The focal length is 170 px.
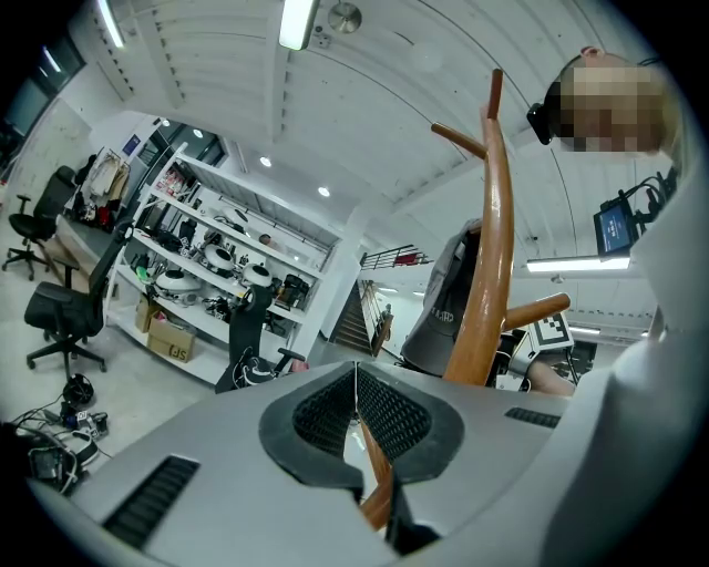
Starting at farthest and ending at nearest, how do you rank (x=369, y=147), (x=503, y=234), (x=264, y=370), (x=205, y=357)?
(x=369, y=147), (x=205, y=357), (x=264, y=370), (x=503, y=234)

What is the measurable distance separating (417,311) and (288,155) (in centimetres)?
505.4

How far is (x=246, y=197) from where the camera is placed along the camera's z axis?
1.497 meters

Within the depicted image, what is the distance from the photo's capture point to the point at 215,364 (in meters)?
1.322

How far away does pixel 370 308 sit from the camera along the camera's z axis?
17.051 feet

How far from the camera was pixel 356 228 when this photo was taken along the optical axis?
6.811 feet

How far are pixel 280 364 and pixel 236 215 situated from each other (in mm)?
1401

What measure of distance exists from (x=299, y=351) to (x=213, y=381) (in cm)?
94.4

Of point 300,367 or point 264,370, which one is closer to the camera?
point 264,370

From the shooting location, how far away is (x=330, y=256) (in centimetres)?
190.8

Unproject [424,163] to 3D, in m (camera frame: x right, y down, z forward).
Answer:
(0.756, -1.250, 1.468)

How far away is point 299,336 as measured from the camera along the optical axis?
178.9 centimetres

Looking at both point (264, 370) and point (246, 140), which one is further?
point (246, 140)

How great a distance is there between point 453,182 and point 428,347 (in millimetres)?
1699

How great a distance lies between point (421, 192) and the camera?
175.4 centimetres

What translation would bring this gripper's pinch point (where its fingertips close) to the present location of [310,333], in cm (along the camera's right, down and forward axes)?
(-48.9, 54.2, 172.9)

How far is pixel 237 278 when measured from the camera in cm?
153.8

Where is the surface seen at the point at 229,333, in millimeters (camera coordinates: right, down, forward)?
(-689, 292, 796)

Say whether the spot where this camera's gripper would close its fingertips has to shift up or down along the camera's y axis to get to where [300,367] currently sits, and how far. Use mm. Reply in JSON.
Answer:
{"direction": "down", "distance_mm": 803}

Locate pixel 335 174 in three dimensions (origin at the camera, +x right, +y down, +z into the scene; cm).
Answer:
(-25.6, -155.5, 217.1)

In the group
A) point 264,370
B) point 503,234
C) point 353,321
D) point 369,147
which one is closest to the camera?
point 503,234

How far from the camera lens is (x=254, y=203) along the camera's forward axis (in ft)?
5.169

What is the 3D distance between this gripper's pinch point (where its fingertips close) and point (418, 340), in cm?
22.3

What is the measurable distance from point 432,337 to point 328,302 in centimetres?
167.6

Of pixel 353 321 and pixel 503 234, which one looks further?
pixel 353 321

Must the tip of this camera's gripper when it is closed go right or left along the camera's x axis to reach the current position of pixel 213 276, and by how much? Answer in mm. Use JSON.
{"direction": "left", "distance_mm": 1245}

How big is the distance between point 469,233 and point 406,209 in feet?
6.796
